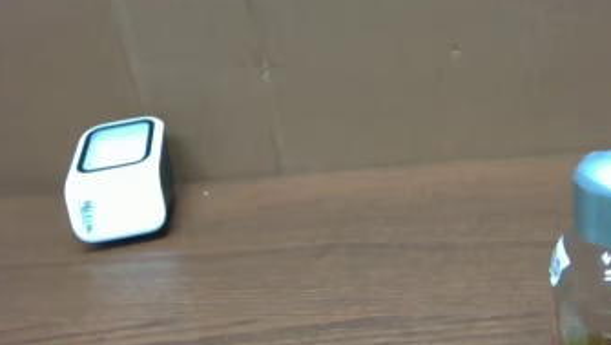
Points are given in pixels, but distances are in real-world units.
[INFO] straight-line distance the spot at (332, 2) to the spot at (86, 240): 326 mm
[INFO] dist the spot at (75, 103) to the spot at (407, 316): 467 mm
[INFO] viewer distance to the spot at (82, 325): 454 mm
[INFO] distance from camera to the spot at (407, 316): 402 mm
